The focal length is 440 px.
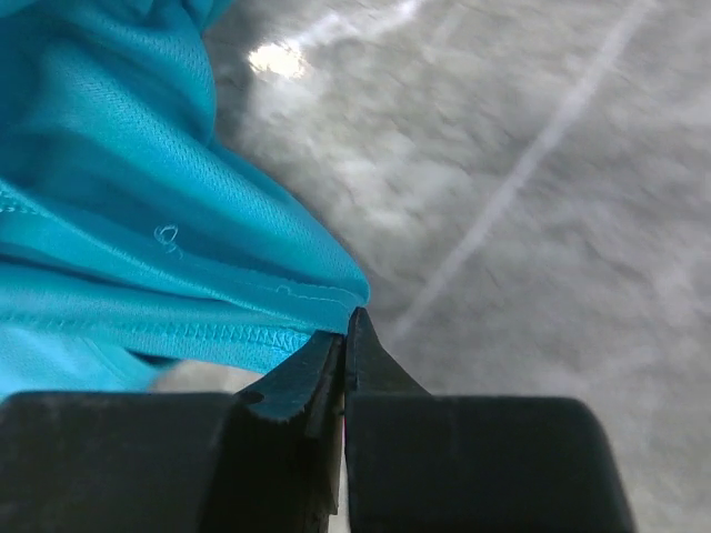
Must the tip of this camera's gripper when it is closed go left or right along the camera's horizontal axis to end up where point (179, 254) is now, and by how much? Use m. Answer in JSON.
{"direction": "left", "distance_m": 0.055}

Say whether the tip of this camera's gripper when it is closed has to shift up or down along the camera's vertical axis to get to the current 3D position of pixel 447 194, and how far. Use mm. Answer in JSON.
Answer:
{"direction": "up", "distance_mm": 41}

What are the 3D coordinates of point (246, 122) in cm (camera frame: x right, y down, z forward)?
(-3.7, -4.5, 13.8)

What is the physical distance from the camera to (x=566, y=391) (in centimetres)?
16.8

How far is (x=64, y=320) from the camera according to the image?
14.5 cm

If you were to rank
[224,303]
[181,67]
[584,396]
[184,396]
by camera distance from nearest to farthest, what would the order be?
[184,396], [181,67], [224,303], [584,396]

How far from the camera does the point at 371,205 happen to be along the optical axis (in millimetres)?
146

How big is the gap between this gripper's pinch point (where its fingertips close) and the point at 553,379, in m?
0.083

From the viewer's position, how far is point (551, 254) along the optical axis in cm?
15.1

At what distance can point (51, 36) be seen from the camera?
0.122 metres

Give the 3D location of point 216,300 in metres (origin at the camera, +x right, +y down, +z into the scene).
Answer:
(-0.050, 0.012, 0.147)

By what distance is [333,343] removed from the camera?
10.8 centimetres

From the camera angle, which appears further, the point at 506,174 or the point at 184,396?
the point at 506,174

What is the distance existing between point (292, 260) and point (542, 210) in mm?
85

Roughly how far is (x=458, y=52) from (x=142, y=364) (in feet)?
0.489

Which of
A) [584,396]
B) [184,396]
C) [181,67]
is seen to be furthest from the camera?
[584,396]

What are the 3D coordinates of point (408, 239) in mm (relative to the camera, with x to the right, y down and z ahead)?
(15, -9, 149)

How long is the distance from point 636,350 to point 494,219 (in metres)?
0.076

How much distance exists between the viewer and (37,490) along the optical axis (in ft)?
0.098

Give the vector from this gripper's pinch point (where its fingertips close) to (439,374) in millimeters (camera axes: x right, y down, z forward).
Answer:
(34, 23, 16)

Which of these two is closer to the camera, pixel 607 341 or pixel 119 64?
pixel 119 64

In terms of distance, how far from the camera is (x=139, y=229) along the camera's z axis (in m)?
0.141

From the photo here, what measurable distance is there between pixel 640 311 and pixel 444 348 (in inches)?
2.83

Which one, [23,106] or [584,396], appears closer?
[23,106]

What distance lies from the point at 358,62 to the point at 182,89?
0.053 metres

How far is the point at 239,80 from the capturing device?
0.134 metres

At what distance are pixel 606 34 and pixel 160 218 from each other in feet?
0.488
